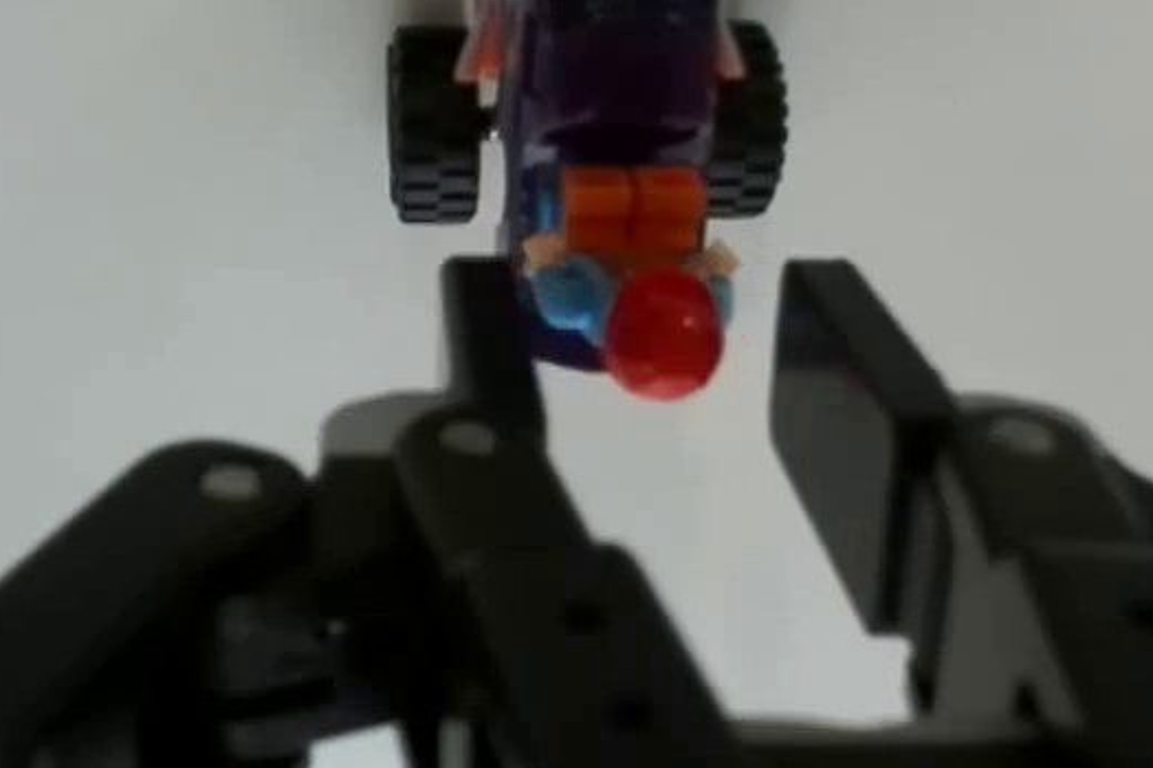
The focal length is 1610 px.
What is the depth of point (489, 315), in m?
0.152
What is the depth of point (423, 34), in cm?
22.1
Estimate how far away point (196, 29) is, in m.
0.230
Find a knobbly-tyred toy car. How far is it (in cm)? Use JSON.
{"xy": [593, 62], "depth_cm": 18.7}
